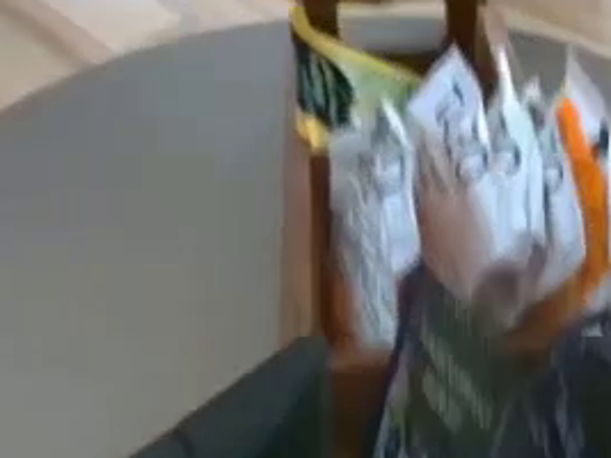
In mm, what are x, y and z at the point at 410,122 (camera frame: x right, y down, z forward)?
(27, -26, 183)

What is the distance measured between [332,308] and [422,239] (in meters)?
0.032

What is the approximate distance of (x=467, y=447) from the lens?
0.130 m

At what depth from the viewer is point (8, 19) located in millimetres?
410

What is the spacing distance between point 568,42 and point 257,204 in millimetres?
166

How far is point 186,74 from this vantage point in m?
0.353

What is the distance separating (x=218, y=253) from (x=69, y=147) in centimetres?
9.6

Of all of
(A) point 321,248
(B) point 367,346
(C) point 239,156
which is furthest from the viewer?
(C) point 239,156

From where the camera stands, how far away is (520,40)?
34.4 cm

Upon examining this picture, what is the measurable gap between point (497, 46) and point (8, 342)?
7.42 inches

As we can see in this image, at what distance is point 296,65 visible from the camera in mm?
262

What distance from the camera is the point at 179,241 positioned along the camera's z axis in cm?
27.6

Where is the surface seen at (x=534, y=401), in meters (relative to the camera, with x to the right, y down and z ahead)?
(0.043, 0.032, 0.134)

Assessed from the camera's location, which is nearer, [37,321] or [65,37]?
[37,321]

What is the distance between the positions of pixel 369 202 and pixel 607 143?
0.191 ft

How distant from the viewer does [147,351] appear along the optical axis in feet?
0.793

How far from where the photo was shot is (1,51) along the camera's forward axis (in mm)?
386

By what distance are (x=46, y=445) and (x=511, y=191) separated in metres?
0.152

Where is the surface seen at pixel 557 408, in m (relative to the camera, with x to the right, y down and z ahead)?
(0.046, 0.033, 0.131)

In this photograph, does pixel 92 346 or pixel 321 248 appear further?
pixel 92 346

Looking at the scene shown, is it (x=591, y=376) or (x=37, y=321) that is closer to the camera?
(x=591, y=376)

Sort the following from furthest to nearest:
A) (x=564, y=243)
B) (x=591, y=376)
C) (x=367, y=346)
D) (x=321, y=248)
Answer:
(x=321, y=248), (x=367, y=346), (x=564, y=243), (x=591, y=376)

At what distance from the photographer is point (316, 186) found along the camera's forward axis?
211mm
